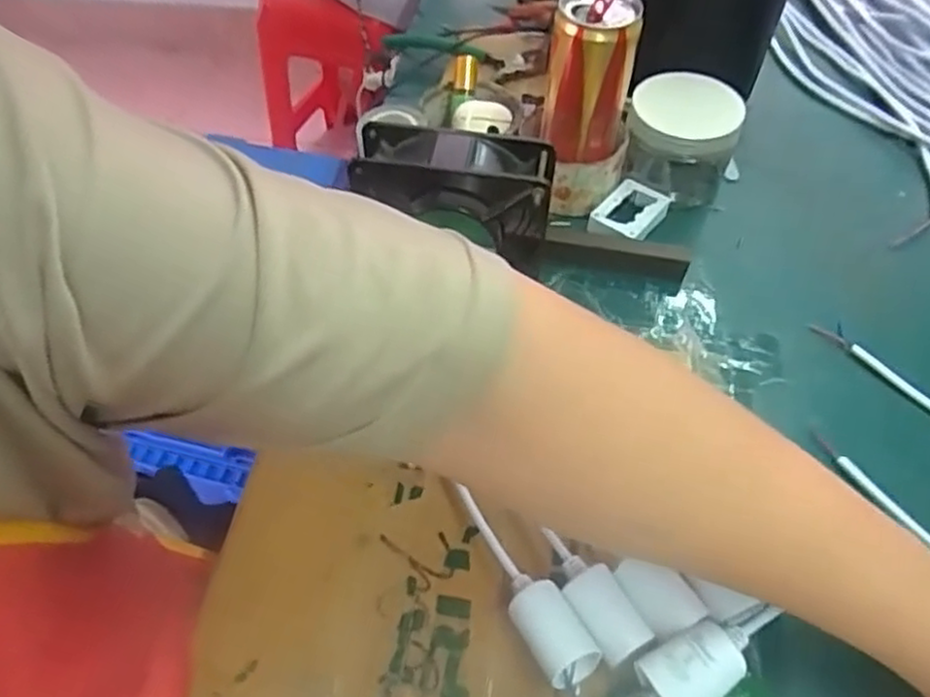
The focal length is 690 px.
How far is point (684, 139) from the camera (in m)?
0.513
